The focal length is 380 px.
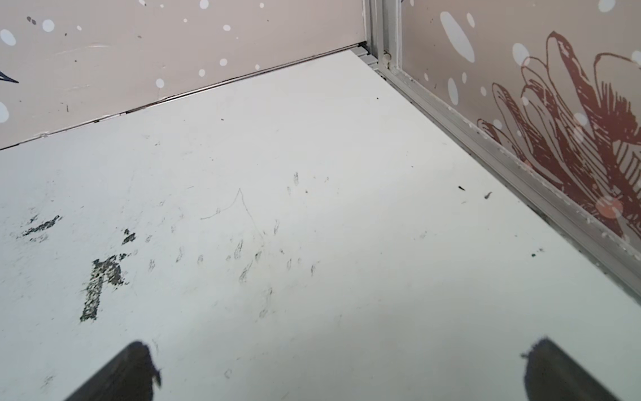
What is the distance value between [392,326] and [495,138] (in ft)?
0.796

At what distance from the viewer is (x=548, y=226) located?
25.0 centimetres

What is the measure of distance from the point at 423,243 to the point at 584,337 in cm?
9.6

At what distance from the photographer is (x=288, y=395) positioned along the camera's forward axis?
0.207 m

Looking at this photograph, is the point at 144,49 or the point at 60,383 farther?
the point at 144,49

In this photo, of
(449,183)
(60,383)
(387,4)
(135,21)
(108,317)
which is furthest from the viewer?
(387,4)

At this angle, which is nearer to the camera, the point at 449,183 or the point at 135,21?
the point at 449,183

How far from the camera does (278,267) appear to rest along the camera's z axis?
0.259m

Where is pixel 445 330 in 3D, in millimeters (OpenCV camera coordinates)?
(69, 65, 216)

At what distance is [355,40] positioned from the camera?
0.508 meters

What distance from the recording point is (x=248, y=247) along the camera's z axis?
27.4 centimetres

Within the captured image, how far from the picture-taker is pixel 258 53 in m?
0.479

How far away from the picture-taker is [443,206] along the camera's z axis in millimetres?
275

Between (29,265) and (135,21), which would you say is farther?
(135,21)

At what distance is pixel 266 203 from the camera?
30.0 cm

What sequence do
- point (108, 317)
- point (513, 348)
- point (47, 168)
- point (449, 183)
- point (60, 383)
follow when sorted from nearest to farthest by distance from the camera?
point (513, 348) → point (60, 383) → point (108, 317) → point (449, 183) → point (47, 168)

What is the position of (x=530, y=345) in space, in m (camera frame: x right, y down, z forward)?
(0.109, 0.069, 0.204)

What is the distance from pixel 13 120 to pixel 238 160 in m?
0.285

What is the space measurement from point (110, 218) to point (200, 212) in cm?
7.2

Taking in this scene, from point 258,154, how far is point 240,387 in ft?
0.606

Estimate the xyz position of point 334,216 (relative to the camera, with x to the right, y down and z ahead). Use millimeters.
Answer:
(11, 9, 283)

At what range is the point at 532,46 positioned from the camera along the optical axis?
0.286 metres

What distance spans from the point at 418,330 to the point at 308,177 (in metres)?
0.144
